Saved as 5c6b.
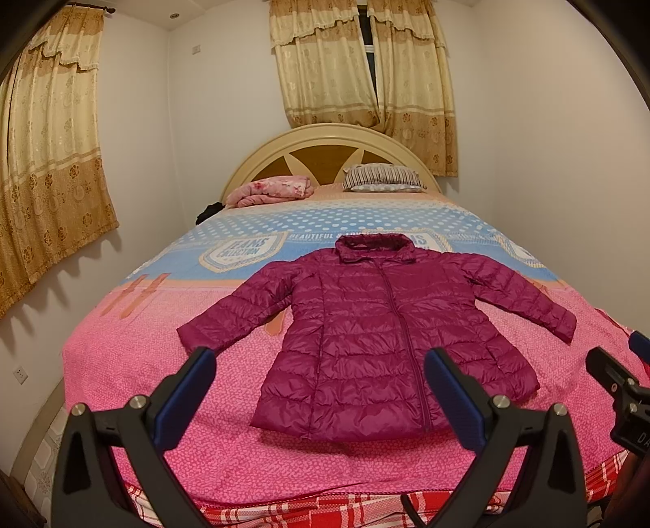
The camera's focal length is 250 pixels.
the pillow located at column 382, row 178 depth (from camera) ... 1.62 m
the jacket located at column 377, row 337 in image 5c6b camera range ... 0.39 m
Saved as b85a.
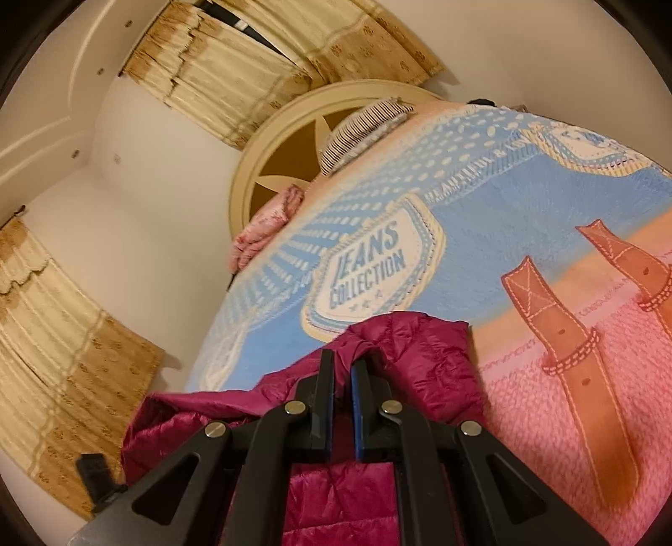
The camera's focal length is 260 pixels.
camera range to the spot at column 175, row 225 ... 1.91 m
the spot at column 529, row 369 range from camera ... 0.17 m
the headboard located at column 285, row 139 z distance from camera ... 1.41 m
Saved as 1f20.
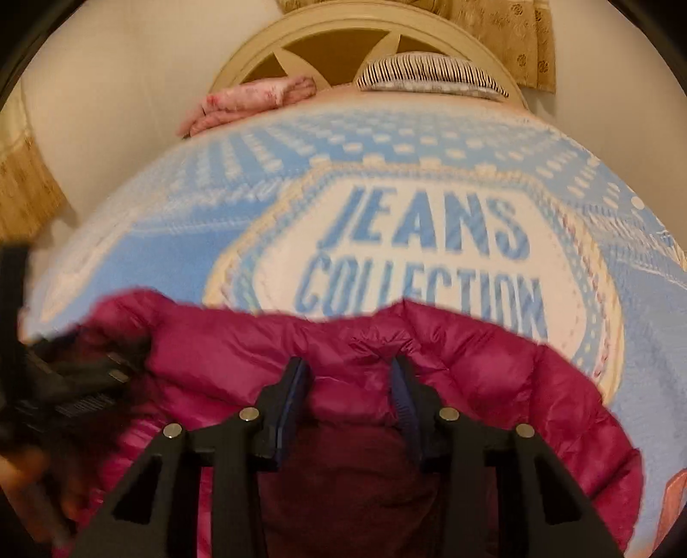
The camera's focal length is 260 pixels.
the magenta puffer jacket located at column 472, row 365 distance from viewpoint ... 0.11 m
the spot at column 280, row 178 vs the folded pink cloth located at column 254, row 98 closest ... The spot at column 280, row 178
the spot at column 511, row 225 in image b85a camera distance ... 0.27 m
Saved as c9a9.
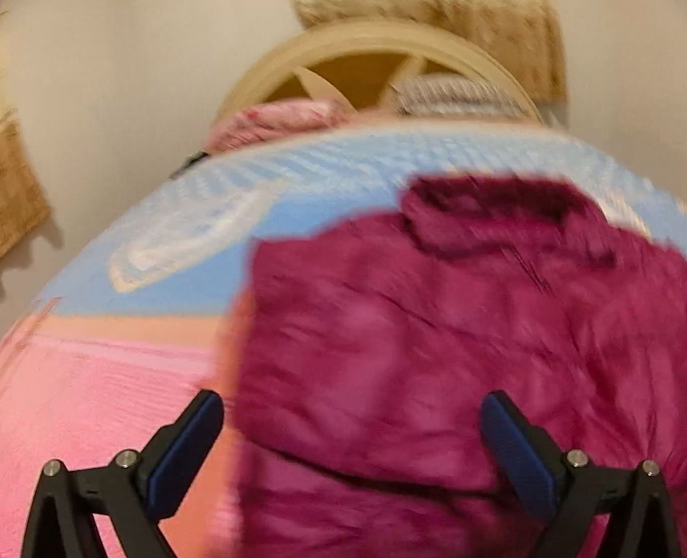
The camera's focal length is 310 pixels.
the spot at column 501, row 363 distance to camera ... 0.16 m
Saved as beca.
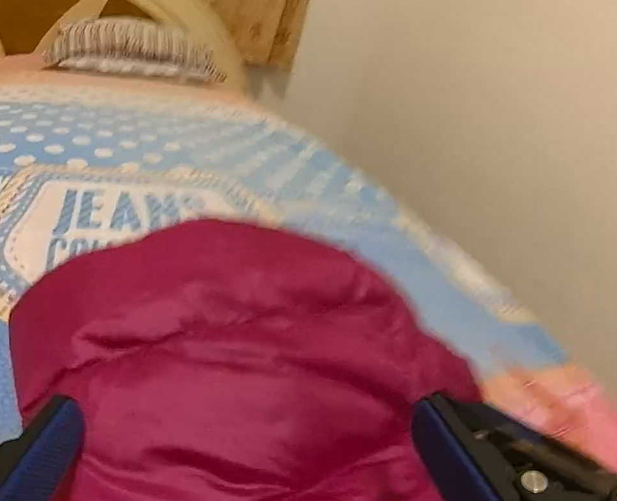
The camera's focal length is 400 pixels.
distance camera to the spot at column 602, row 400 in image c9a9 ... 0.12 m
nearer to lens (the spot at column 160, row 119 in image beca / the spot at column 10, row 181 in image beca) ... The spot at column 10, row 181 in image beca
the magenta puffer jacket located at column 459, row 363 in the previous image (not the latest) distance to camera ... 0.16 m
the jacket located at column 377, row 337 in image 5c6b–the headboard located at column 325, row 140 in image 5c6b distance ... 1.80 m
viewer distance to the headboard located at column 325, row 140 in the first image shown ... 1.76 m
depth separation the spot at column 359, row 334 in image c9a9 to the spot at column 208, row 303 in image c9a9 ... 0.12 m
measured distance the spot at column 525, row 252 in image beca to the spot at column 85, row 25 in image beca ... 1.62 m
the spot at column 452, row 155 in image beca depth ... 1.37 m
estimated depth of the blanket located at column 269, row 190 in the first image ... 1.50 m
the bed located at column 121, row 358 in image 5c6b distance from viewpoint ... 0.39 m
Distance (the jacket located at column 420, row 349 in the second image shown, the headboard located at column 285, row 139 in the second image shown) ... 1.60 m
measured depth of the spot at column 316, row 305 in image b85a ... 0.52 m
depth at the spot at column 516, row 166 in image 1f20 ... 0.28 m
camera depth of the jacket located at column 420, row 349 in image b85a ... 0.24 m
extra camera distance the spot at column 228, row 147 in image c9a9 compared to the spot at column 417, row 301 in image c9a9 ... 0.89 m
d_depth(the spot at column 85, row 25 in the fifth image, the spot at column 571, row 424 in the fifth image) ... 0.72 m
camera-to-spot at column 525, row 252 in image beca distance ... 1.14 m
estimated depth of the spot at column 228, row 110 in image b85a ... 1.31 m
